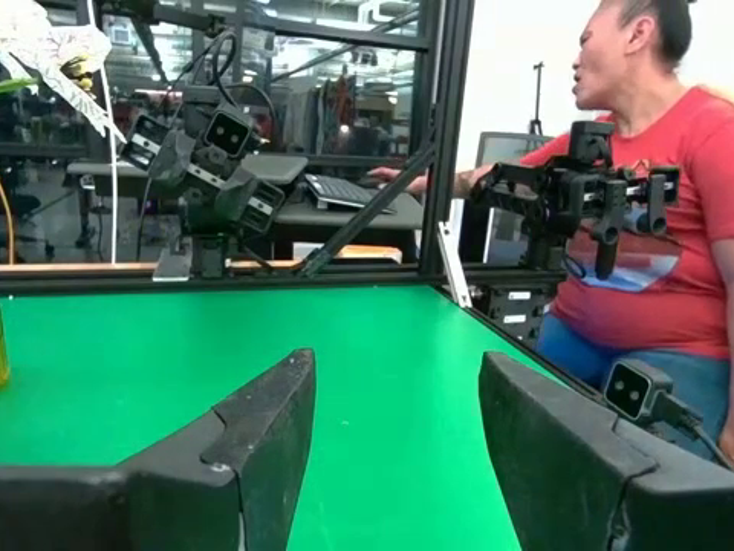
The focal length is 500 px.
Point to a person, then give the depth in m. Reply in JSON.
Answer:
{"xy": [730, 181], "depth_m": 0.717}

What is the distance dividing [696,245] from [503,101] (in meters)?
2.813

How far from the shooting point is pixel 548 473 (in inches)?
2.95

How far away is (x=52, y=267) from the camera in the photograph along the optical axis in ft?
2.577

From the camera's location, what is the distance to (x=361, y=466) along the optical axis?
0.399 meters

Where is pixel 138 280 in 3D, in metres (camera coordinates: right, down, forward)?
(-0.348, 0.008, 0.740)

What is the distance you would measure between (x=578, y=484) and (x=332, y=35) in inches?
148.14

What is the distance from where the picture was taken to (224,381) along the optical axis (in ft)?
1.650

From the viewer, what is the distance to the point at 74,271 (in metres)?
0.756

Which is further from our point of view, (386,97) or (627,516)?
(386,97)

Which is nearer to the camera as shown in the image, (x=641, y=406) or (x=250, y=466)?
(x=250, y=466)

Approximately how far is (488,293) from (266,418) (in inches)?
34.23

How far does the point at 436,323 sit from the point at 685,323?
416mm

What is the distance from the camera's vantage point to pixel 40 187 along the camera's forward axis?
2804 mm

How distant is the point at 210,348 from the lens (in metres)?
0.572

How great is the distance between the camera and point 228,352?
1.861 feet

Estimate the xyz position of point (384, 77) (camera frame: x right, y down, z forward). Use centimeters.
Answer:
(12.3, -142.9, 357.9)

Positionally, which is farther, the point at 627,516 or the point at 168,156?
the point at 168,156
